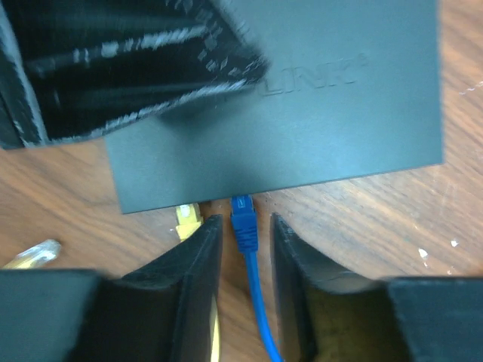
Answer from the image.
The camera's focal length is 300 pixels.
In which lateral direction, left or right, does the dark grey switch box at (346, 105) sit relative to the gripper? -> right
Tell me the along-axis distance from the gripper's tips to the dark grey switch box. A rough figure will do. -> 3 centimeters
